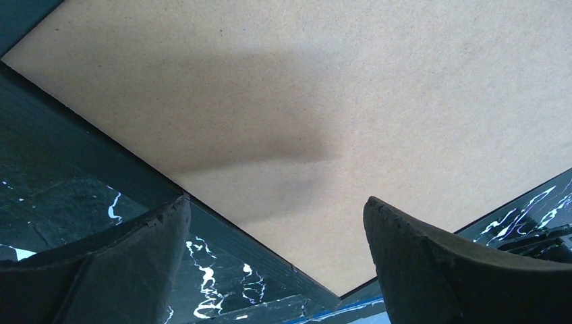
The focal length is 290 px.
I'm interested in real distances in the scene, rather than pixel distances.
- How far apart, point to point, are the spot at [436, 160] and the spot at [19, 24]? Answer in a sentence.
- The distance is about 22.2 centimetres.
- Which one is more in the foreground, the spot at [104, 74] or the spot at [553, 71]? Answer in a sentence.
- It's the spot at [104, 74].
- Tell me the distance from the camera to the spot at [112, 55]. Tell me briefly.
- About 10.2 centimetres.
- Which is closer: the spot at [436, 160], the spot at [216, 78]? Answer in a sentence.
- Pretty sure it's the spot at [216, 78].
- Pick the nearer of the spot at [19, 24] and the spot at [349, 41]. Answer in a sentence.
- The spot at [19, 24] is in front.
